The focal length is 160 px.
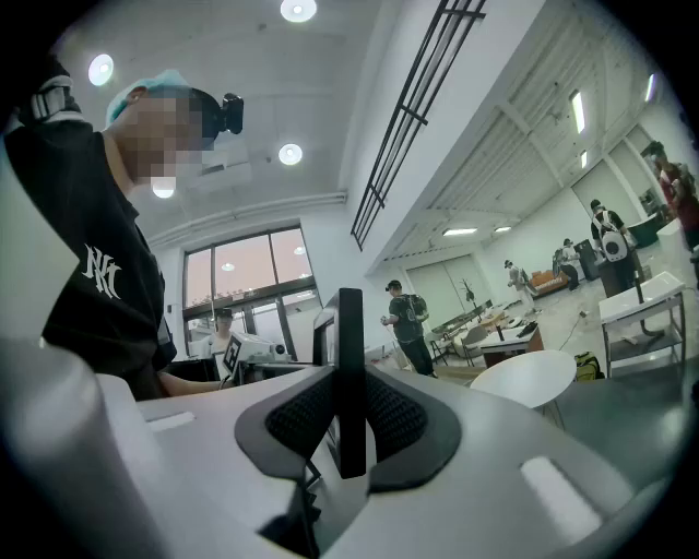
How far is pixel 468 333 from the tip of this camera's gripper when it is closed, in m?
3.14

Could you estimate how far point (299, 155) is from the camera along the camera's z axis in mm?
2960

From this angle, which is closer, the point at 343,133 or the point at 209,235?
the point at 343,133

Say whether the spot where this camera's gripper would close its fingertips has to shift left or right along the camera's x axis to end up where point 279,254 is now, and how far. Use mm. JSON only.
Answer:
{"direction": "left", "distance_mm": 1760}

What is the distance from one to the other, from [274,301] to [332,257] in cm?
173.1

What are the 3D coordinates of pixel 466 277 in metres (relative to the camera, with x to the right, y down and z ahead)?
(3.969, -0.181, 4.856)

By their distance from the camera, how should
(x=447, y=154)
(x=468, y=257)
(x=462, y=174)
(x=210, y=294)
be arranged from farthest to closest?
(x=468, y=257) > (x=210, y=294) > (x=462, y=174) > (x=447, y=154)

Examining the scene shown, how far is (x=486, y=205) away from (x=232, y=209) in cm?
613.9

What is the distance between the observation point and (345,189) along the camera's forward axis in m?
4.16

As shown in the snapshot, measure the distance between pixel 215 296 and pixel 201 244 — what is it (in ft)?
5.30

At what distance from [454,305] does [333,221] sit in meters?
4.29

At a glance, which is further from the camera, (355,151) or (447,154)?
(355,151)

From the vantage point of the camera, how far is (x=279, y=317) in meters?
3.53

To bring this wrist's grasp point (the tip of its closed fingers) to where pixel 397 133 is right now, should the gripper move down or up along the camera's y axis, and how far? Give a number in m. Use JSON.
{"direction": "up", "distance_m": 2.183}

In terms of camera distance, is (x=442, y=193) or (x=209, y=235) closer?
(x=442, y=193)

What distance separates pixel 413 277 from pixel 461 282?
1.89 metres

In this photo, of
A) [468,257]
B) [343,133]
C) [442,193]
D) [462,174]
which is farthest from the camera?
[468,257]

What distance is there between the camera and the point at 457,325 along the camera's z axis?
3.91 m

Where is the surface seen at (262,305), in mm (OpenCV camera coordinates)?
(-1980, 506, 3543)

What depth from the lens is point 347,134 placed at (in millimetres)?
2726

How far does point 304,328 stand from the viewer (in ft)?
11.69

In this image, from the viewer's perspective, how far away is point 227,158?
2527mm

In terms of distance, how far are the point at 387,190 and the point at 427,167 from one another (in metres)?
1.06

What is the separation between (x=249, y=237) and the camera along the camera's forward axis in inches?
157.35

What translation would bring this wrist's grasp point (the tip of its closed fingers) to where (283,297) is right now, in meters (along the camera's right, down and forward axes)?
(-1.510, 0.281, 3.582)

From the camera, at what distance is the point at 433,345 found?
339.0 centimetres

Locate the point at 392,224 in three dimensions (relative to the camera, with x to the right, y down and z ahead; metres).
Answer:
(0.687, -0.920, 2.449)
